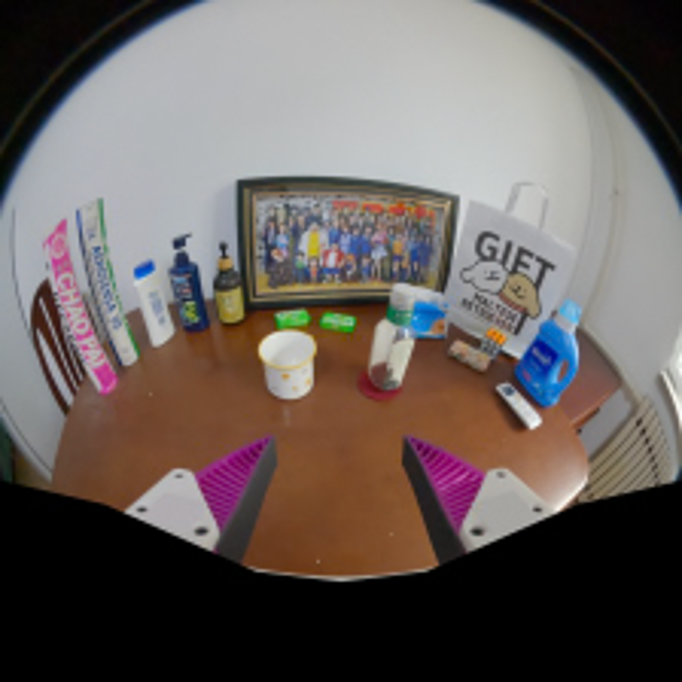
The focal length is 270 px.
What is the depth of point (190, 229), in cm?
57.6
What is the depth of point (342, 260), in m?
0.672
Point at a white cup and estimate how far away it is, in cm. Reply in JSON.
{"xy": [290, 366], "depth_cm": 40.5}
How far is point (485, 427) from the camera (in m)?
0.436
